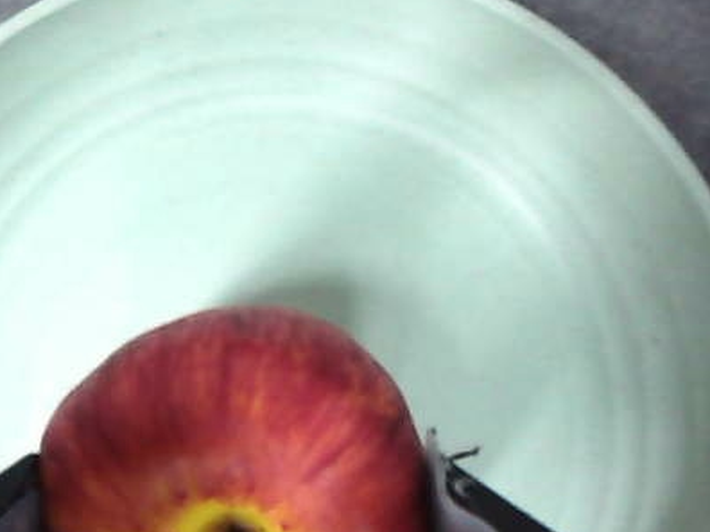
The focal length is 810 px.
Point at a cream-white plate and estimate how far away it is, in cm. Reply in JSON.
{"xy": [343, 135], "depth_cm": 18.6}
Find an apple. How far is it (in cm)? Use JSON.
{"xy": [235, 484], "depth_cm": 11.3}
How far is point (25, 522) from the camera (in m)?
0.113
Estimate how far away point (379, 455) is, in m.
0.116
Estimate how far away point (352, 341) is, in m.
0.130
